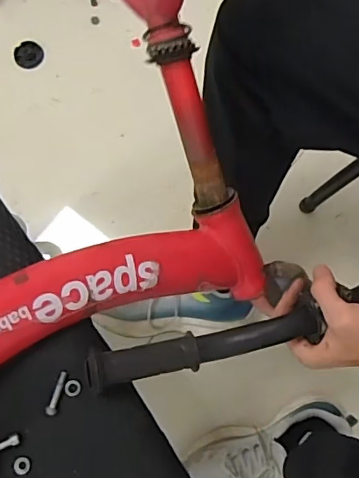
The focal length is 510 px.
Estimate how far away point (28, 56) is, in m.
0.979
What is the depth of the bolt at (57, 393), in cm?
40.0
